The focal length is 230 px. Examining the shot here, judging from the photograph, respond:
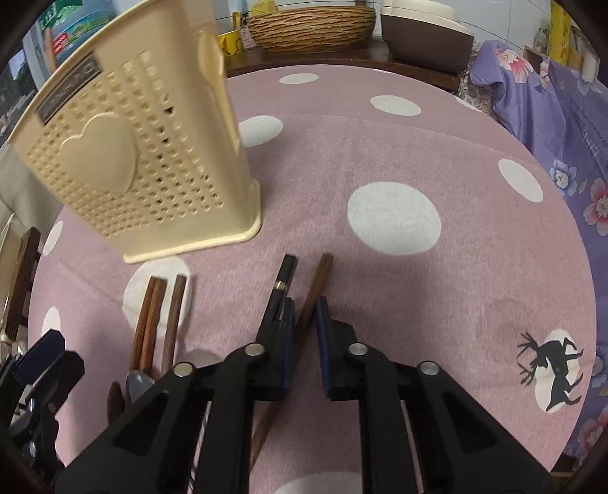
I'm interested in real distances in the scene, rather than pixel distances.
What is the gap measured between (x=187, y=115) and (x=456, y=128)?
293 millimetres

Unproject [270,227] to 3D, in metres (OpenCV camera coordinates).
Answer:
(-0.024, -0.013, 0.164)

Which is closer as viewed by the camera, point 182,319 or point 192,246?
point 182,319

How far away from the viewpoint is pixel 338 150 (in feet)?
0.671

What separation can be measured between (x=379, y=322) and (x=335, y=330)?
42 mm

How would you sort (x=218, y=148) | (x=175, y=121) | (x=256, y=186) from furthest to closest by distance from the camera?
(x=256, y=186) > (x=218, y=148) > (x=175, y=121)

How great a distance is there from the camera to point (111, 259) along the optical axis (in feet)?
0.550

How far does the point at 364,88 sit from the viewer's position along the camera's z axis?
0.291 meters

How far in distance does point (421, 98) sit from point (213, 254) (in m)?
0.351

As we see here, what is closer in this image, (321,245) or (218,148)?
(218,148)

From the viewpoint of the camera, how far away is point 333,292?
13.4 centimetres

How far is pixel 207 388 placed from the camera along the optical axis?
0.061 m

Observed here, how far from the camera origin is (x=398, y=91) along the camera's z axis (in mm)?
285

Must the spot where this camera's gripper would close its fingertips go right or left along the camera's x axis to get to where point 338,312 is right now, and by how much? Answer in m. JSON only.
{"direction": "right", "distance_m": 0.018}

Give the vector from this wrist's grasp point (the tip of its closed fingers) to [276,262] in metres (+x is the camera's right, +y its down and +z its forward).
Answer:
(-0.019, -0.026, 0.020)

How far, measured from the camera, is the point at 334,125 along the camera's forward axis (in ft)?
0.755

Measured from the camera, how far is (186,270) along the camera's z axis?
0.152 meters

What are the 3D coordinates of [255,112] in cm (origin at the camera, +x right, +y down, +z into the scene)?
(-6.6, -17.9, 27.2)

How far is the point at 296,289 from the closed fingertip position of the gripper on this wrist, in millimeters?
14

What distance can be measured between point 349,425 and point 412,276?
0.311 feet

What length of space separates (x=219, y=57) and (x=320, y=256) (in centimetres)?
13.8

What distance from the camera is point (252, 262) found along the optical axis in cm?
15.0

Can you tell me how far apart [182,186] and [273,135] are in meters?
0.150

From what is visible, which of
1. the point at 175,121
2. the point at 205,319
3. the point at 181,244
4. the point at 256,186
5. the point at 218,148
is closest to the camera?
the point at 175,121

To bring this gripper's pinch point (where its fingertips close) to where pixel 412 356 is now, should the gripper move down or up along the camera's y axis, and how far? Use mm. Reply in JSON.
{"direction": "down", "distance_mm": 24}

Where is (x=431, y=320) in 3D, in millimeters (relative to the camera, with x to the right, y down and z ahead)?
(74, 44, 117)

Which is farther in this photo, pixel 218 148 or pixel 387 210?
pixel 387 210
